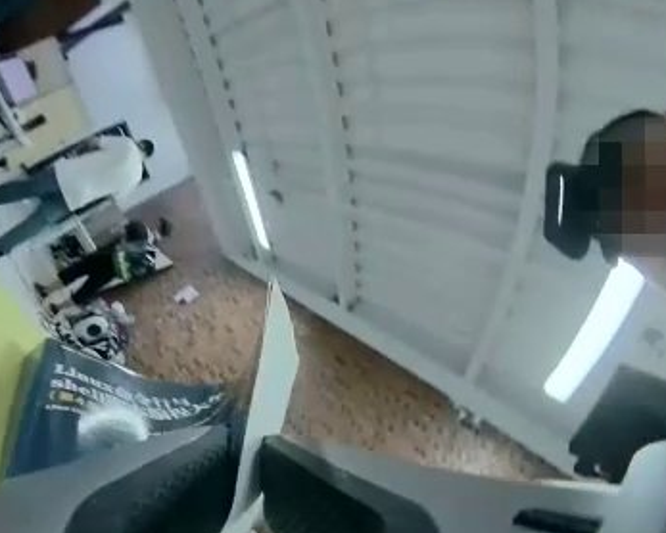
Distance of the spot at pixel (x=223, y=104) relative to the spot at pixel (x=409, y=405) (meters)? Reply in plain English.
About 3.8 m, straight-line.
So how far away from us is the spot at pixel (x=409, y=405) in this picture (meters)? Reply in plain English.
2.5 m.
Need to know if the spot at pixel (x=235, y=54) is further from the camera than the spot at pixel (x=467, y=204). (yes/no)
yes
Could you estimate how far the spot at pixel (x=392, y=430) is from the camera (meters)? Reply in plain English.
Maybe 2.3 m.
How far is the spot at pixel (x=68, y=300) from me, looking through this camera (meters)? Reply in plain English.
That's 2.2 m.
